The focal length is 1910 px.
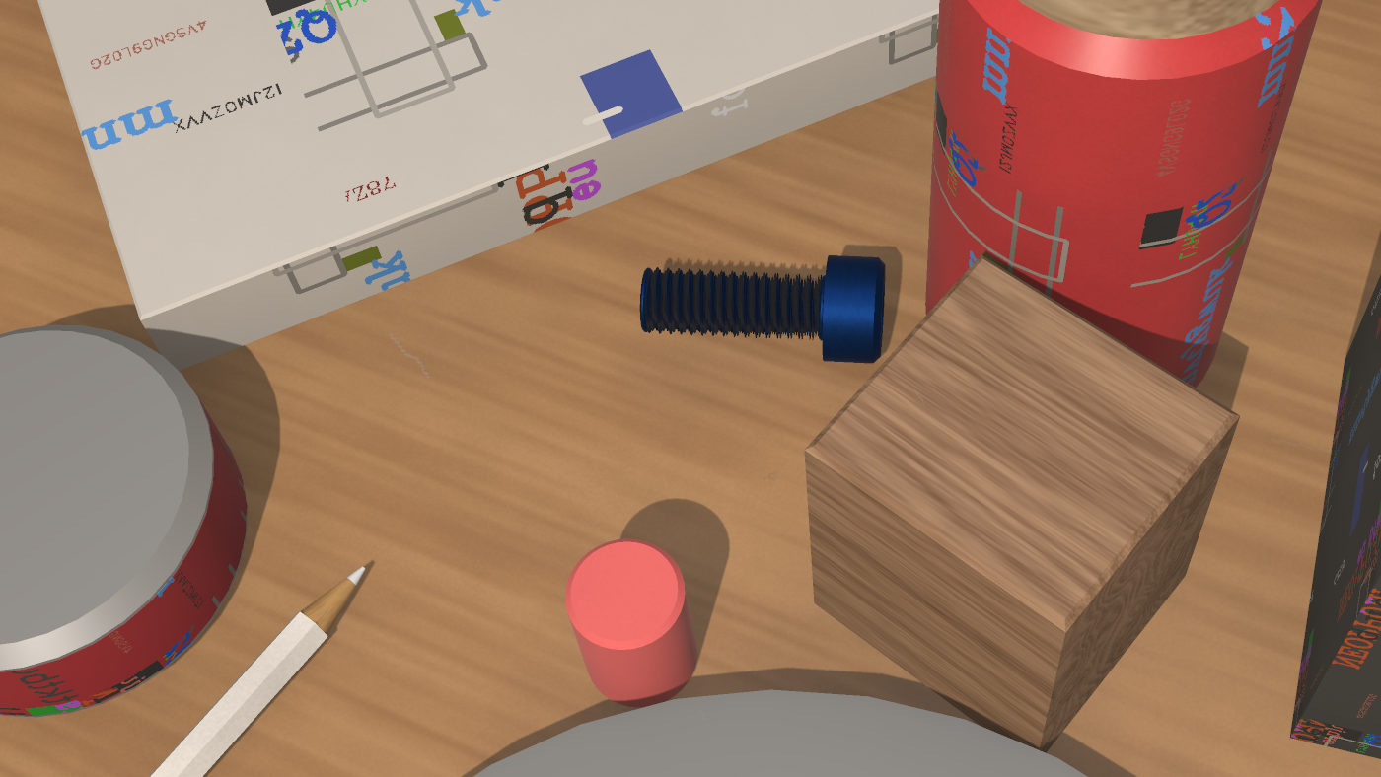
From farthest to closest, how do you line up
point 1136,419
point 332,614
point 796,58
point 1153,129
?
point 796,58
point 332,614
point 1136,419
point 1153,129

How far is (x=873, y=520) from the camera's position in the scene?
1.184 feet

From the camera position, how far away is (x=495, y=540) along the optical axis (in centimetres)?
43.7

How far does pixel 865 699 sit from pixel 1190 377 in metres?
0.105

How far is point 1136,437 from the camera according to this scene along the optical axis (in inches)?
13.91

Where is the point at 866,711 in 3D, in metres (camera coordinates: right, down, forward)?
(0.036, 0.067, 0.394)

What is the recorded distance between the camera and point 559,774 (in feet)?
1.291

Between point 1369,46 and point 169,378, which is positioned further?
point 1369,46

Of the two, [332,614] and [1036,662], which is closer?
[1036,662]

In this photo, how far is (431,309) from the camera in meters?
0.470

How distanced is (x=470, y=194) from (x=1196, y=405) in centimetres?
18.5

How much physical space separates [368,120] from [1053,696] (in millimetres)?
220

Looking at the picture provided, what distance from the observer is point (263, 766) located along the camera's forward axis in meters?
0.414

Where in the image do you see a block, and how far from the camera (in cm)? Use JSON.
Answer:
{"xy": [1010, 502], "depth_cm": 34.9}

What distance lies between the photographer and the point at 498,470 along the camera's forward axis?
0.446m

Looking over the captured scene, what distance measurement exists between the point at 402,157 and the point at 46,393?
100mm

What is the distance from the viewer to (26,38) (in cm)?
52.6

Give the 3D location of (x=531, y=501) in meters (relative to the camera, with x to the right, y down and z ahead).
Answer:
(-0.037, 0.026, 0.441)
